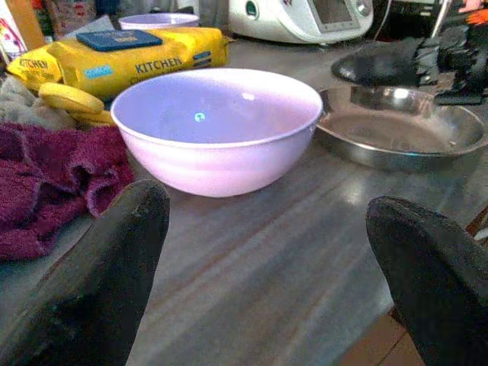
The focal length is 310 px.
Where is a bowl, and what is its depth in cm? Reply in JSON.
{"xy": [216, 126], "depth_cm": 25.8}
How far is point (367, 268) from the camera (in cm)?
16.9
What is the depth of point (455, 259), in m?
0.063
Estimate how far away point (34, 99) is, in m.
0.295
